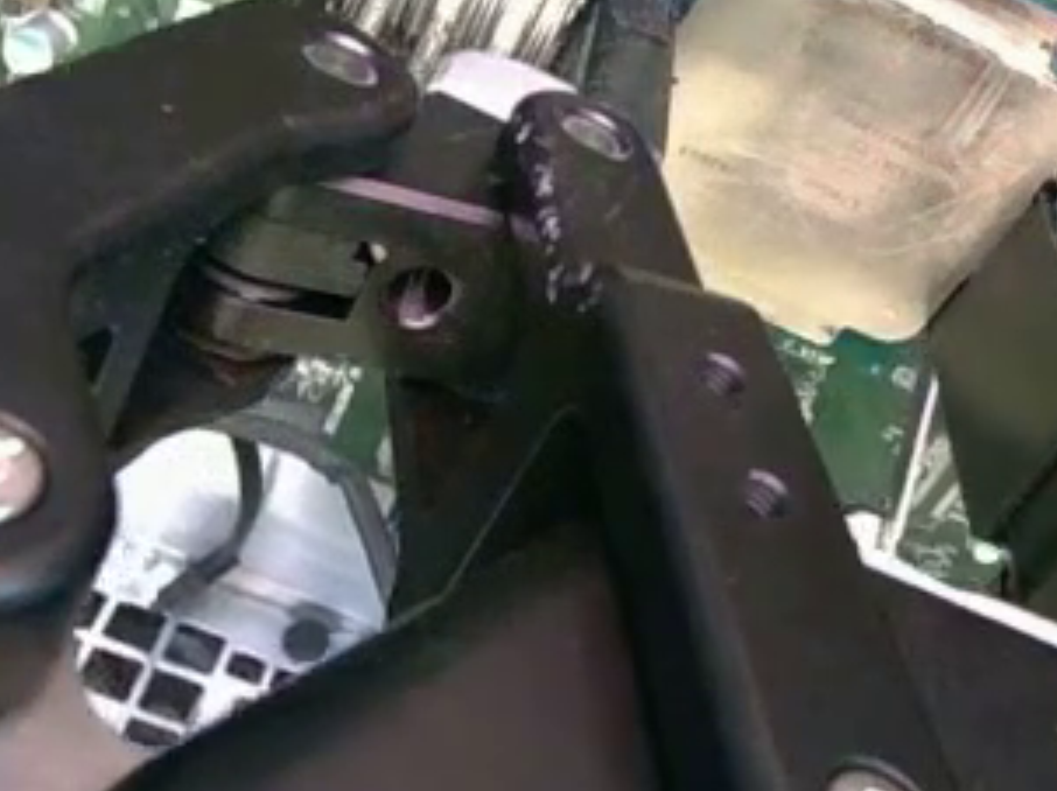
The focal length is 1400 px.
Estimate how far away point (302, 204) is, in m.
0.097
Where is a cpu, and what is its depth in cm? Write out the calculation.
Position in the image: (869, 85)
Edge pixels: (677, 13), (1013, 215)
Apparent size = sqrt((1013 - 677)^2 + (215 - 13)^2) = 392 px
Physical size: about 4.3 cm
Distance = focal length * physical size / apparent size = 1400 * 4.3 / 392 = 15.4 cm
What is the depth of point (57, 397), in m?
0.065
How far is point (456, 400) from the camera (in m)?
0.107
